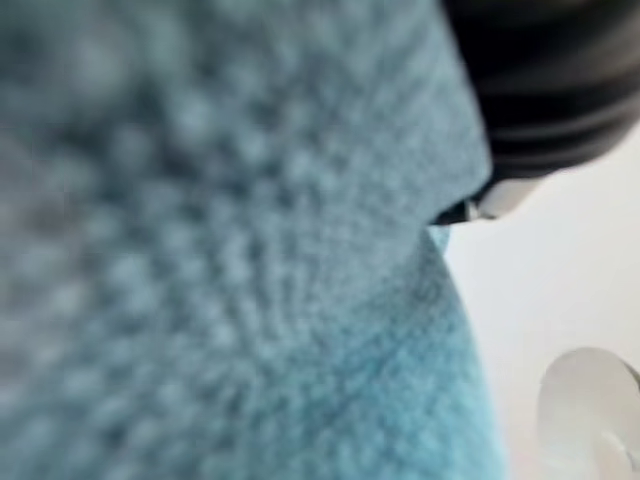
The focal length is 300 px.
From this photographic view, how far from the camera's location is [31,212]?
0.030 metres

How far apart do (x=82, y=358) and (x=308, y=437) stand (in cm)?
3.2

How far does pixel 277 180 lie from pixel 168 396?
0.099 feet

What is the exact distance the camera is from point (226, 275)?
0.040 metres

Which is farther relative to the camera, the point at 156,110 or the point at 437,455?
the point at 437,455

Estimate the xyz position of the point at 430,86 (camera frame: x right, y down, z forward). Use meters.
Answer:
(0.015, -0.024, 0.044)

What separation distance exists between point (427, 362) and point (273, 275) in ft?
0.167

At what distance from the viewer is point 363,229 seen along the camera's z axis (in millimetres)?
65

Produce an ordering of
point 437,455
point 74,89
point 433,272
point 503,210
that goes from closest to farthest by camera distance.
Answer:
point 74,89, point 437,455, point 433,272, point 503,210

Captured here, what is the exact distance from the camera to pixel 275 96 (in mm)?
36

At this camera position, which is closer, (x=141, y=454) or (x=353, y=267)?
(x=141, y=454)

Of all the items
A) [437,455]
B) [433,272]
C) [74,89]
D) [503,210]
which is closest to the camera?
[74,89]

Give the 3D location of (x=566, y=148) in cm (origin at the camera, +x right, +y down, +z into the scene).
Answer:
(5.7, -2.4, 7.2)

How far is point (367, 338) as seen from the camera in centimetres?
7.0

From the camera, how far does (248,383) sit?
43 millimetres

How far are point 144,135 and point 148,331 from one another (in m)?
0.023

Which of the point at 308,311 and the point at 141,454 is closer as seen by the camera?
the point at 141,454

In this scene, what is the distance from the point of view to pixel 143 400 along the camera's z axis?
3.6 cm

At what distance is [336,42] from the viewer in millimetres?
36

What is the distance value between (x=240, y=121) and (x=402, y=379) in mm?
60

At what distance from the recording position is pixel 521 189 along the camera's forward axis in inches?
4.35

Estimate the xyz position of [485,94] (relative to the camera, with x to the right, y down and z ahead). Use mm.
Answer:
(27, -26, 51)

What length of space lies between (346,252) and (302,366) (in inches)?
0.94
